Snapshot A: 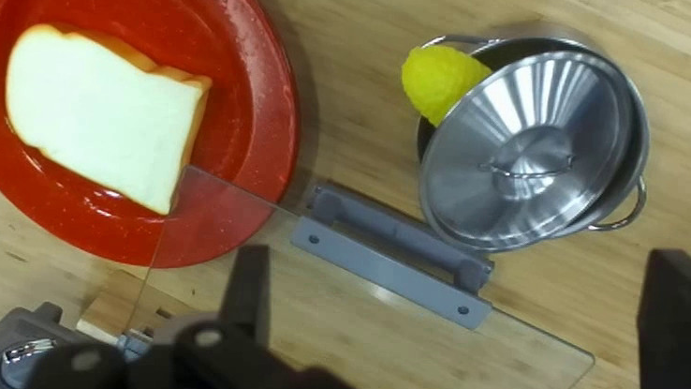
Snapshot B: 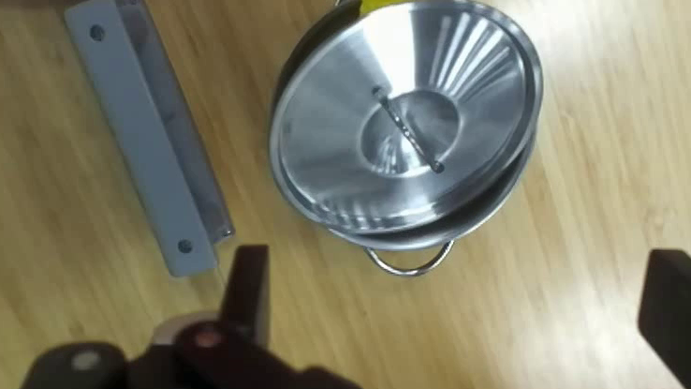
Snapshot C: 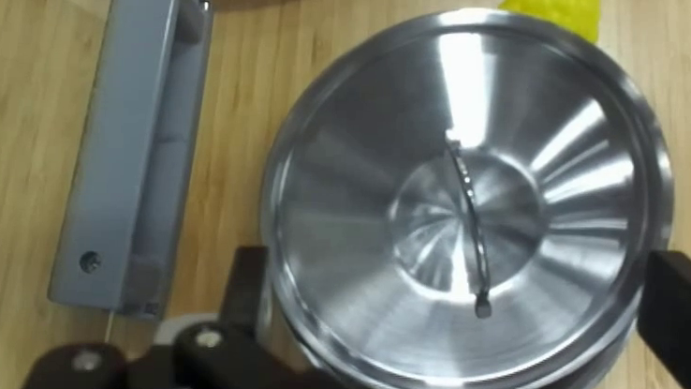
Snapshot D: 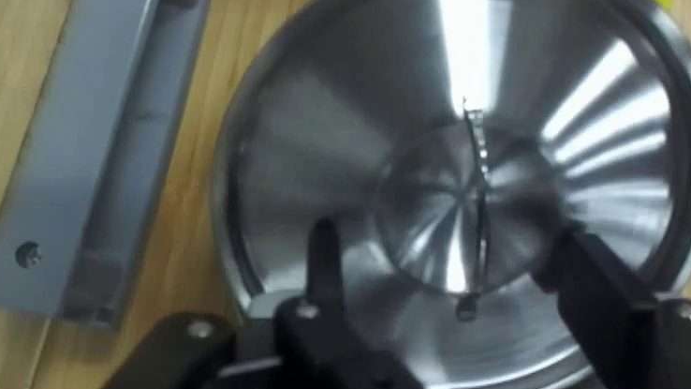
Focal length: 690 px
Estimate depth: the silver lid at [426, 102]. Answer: The distance from the camera to the silver lid at [426, 102] comes out to 6 inches.
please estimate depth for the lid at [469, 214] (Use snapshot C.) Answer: The distance from the camera to the lid at [469, 214] comes out to 8 inches.
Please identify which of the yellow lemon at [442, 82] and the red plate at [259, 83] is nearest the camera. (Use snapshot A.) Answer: In the depth comparison of the yellow lemon at [442, 82] and the red plate at [259, 83], the closer one is the yellow lemon.
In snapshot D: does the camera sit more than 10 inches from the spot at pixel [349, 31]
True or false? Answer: False
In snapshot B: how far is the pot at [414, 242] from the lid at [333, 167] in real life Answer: The vector from the lid at [333, 167] to the pot at [414, 242] has a length of 2 inches.
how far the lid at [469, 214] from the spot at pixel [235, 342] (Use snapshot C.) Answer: Straight-line distance, the lid at [469, 214] to the spot at pixel [235, 342]: 4 inches.
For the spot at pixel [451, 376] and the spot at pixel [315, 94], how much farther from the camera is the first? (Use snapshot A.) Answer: The depth gap between the spot at pixel [315, 94] and the farther spot at pixel [451, 376] is 4 inches.
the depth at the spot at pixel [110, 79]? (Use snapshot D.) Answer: The range from the camera to the spot at pixel [110, 79] is 7 inches.
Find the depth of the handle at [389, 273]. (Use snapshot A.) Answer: Looking through the camera, the handle at [389, 273] is about 17 inches away.
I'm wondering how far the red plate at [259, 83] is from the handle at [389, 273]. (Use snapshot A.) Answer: A string stretched from the handle at [389, 273] to the red plate at [259, 83] would measure 6 inches.
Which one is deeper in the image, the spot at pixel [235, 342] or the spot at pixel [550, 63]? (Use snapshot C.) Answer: Out of the spot at pixel [550, 63] and the spot at pixel [235, 342], the one further from the camera is the spot at pixel [550, 63].
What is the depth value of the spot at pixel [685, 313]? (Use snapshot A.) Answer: The distance between the lens and the spot at pixel [685, 313] is 6 inches.
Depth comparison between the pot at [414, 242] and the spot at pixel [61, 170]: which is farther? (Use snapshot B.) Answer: Of the pot at [414, 242] and the spot at pixel [61, 170], the one sitting further away is the spot at pixel [61, 170].
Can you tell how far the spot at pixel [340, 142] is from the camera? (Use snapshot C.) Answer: Looking through the camera, the spot at pixel [340, 142] is about 8 inches away.
